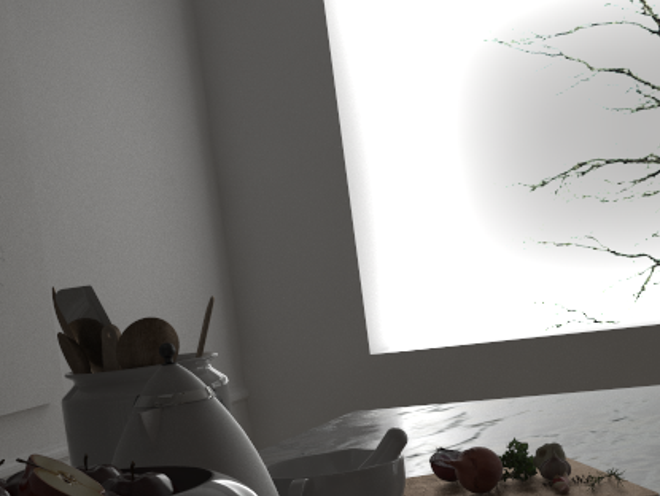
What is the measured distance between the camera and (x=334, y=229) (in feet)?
15.0

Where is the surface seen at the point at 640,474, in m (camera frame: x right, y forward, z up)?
(0.35, 1.60, -0.26)

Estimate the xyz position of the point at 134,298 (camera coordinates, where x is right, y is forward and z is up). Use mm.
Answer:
(-570, 4091, -145)

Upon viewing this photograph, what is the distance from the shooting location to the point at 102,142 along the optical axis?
4.04 metres

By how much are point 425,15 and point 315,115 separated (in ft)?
1.90

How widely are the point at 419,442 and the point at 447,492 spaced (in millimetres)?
514

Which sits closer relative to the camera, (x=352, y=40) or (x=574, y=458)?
(x=574, y=458)

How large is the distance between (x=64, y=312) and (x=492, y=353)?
309 centimetres

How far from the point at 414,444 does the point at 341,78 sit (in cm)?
265

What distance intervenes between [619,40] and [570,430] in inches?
110

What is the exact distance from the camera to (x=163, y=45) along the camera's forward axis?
14.7 ft

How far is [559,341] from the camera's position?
170 inches

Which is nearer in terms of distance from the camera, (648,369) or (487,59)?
(648,369)

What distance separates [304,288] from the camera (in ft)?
15.1

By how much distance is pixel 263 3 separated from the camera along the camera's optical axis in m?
4.61

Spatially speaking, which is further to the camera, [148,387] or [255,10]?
[255,10]

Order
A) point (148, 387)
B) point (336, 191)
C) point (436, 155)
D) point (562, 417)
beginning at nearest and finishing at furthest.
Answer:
point (148, 387) → point (562, 417) → point (336, 191) → point (436, 155)

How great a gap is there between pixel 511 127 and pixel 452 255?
1.51ft

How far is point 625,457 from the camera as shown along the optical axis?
173 centimetres

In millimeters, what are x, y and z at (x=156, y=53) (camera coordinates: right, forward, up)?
(-540, 4427, 602)

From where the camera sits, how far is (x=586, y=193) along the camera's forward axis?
4.67 metres

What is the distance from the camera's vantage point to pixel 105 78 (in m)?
4.11

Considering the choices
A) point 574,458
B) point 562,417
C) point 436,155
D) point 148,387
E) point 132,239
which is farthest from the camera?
point 436,155
